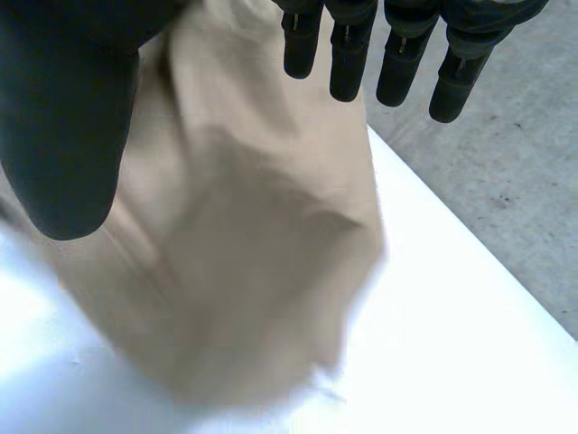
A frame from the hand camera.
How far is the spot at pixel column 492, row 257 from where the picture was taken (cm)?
58.8
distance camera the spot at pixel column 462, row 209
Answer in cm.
61.7
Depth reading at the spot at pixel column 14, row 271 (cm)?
28.4
